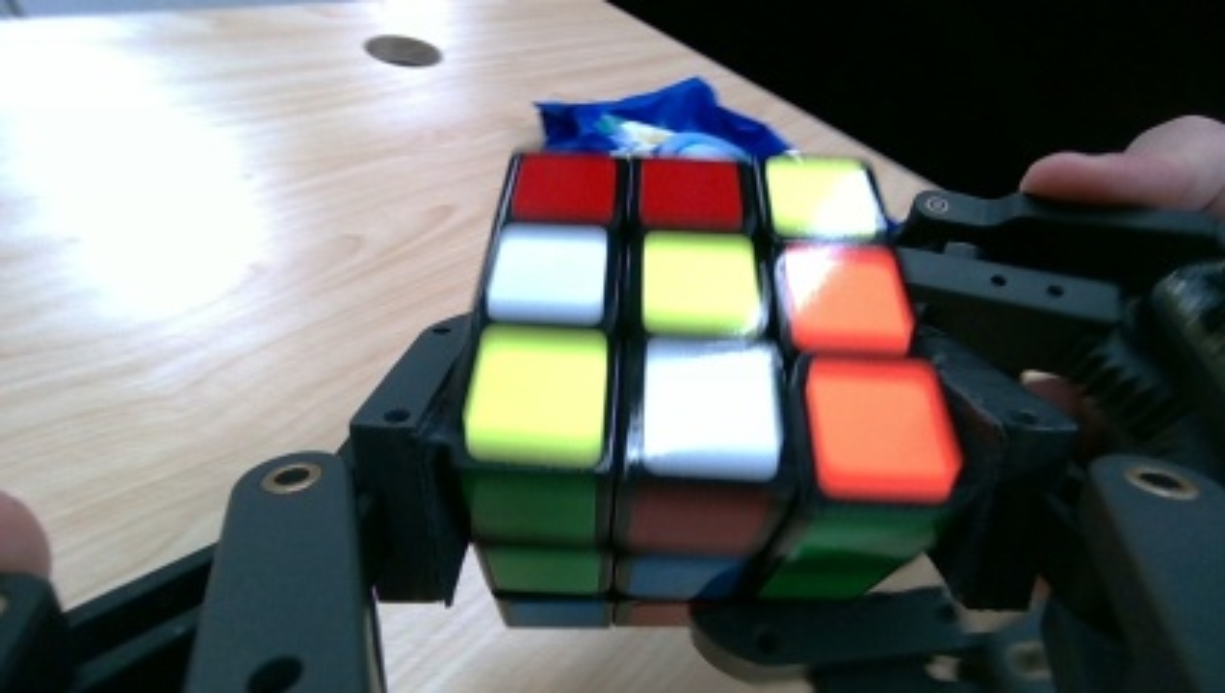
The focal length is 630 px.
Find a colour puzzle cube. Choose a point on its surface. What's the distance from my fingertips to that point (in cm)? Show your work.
Where the fingertips would meet: at (667, 357), depth ~ 11.2 cm
Colour puzzle cube: at (712, 454), depth ~ 6.5 cm
Ahead = object depth - fingertip depth = 6.5 - 11.2 = -4.7 cm
Right of the fingertips ~ 0.1 cm
Down from the fingertips ~ 0.9 cm
Distance = sqrt(ahead**2 + right**2 + down**2) = sqrt((-4.7)**2 + 0.1**2 + 0.9**2) = 4.8 cm
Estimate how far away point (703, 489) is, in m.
0.066
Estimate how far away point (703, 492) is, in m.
0.066
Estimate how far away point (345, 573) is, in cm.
5.6
